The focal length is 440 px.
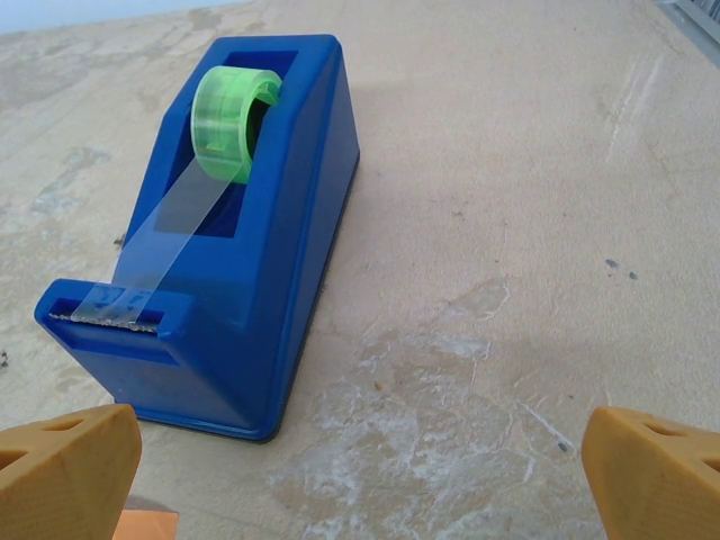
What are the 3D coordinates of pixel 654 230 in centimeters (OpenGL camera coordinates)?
(12.7, 1.6, -18.8)

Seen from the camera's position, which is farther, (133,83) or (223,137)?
(133,83)

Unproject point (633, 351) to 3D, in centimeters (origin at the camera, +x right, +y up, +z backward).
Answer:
(9.9, -3.0, -15.8)

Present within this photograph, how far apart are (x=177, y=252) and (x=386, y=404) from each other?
0.087 meters

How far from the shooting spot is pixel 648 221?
0.192 m

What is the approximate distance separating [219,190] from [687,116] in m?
0.240

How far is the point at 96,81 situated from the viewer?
12.67 inches

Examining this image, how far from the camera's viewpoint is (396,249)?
0.198m

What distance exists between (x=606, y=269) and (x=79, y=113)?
331 millimetres

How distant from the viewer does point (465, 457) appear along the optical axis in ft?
0.471

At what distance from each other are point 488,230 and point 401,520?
122mm

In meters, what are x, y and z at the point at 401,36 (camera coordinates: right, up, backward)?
(0.031, 0.163, -0.311)

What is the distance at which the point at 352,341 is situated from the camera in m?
0.173

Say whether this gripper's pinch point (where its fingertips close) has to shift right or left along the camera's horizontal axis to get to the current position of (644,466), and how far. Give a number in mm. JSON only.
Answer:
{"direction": "right", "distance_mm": 49}

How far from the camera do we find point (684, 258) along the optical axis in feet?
0.587

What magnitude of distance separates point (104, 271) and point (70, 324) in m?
0.110

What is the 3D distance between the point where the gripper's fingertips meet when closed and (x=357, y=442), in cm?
6.2

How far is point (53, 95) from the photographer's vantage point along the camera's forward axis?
12.50 inches

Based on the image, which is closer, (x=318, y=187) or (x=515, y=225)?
(x=318, y=187)

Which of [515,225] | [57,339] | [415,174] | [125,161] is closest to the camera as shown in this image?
[57,339]

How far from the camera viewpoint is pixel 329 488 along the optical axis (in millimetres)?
143

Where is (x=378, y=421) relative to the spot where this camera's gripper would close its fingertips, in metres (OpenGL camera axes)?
(0.007, -0.020, -0.060)

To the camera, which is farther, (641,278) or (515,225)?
(515,225)

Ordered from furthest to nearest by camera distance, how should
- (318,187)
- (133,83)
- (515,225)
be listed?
(133,83), (515,225), (318,187)

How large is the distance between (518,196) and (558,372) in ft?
0.289

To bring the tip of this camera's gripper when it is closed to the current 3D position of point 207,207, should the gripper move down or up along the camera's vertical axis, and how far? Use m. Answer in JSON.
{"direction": "up", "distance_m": 0.052}

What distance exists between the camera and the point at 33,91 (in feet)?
1.059
